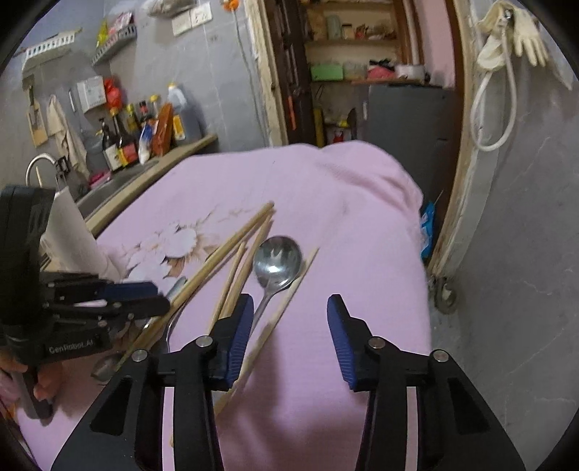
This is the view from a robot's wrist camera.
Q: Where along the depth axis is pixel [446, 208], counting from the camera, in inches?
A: The depth is 31.5 inches.
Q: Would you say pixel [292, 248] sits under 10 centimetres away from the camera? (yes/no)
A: no
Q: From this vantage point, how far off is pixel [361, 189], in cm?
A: I'd say 26.0 centimetres.
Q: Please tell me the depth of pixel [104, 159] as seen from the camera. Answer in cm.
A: Roughly 70.0 centimetres.
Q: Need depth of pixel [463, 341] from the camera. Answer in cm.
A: About 66.7 centimetres.
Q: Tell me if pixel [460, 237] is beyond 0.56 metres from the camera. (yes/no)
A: yes
